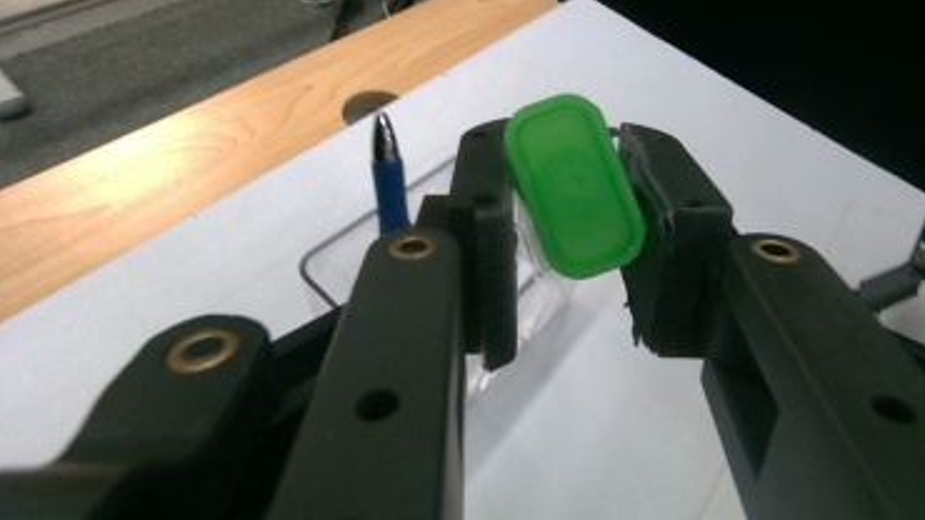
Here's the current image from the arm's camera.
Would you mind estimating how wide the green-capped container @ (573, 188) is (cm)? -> It's about 1.8 cm across.
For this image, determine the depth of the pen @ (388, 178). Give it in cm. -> Depth: 18.7 cm.
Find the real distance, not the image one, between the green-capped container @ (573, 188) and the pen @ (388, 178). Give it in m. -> It comes to 0.109 m.
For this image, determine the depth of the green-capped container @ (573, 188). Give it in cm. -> It's about 9.4 cm away.
